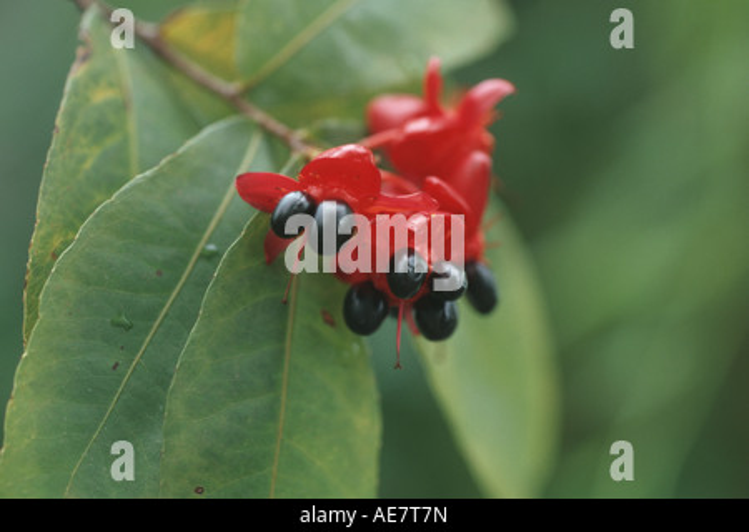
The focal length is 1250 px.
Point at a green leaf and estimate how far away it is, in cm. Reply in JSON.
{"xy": [100, 143], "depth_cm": 20.0}
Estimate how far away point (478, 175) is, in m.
0.198
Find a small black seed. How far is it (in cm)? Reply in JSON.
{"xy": [322, 223], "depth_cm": 17.7}
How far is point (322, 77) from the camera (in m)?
0.233
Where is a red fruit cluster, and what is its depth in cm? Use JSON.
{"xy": [410, 190], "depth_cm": 19.8}
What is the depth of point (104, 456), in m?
0.179
